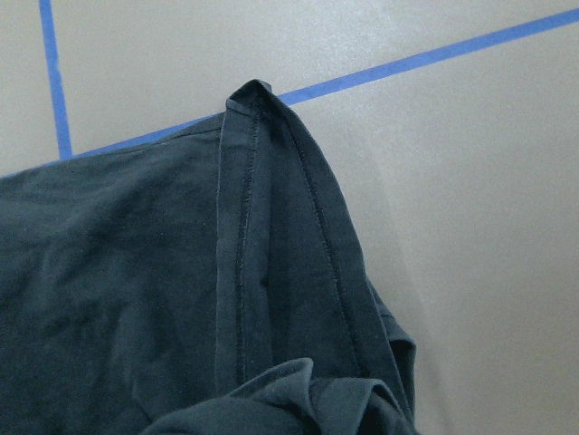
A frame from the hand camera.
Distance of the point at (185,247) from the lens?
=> 270 mm
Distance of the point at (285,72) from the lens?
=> 306 mm
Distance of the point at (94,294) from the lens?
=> 264 mm
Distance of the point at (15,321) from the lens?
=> 268 mm
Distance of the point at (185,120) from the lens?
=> 303 mm
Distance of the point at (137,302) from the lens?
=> 262 mm
